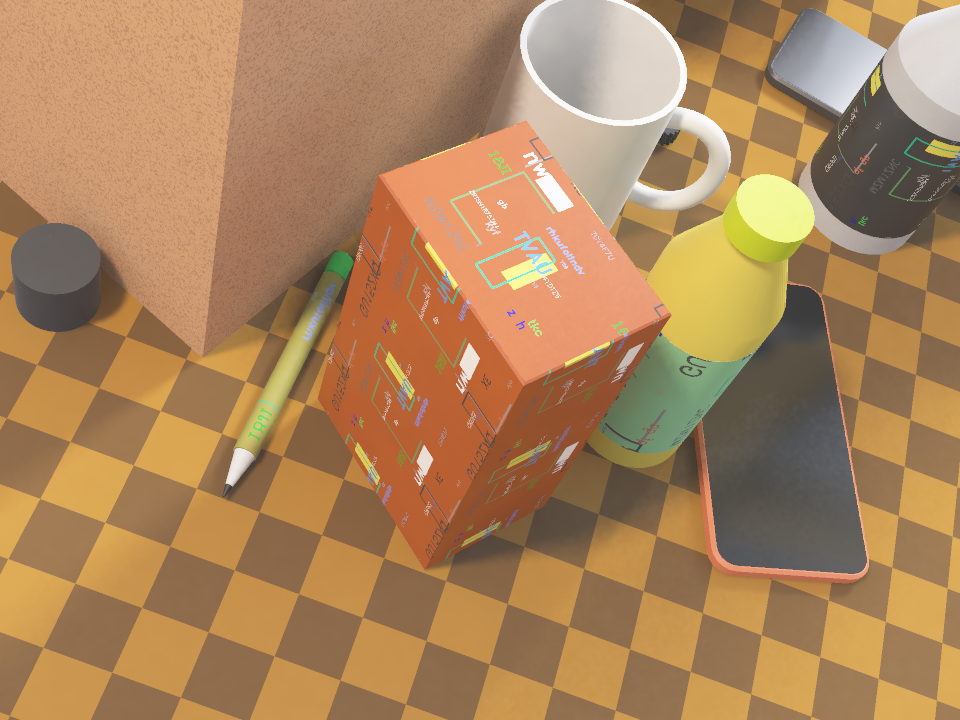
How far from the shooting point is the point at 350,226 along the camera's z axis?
62.4cm

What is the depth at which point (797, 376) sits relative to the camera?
64.4 cm

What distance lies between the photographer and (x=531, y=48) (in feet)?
2.047

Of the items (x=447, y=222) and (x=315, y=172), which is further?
(x=315, y=172)

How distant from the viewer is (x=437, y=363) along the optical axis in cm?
47.1

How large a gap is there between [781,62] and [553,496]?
30.9 cm

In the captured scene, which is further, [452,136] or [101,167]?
[452,136]

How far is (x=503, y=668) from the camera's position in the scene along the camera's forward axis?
54.6cm

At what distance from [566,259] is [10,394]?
250 millimetres

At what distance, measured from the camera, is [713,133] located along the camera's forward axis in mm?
608

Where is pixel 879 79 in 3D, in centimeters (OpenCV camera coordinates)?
(19.0, -13.4, 64.0)

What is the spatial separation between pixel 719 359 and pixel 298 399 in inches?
7.23

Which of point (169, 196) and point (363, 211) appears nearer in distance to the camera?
point (169, 196)

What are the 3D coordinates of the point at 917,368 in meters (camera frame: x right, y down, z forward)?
(0.220, 0.004, 0.674)

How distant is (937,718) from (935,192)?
0.829ft

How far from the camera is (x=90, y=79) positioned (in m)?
0.494

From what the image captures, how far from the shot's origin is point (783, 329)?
2.153 feet
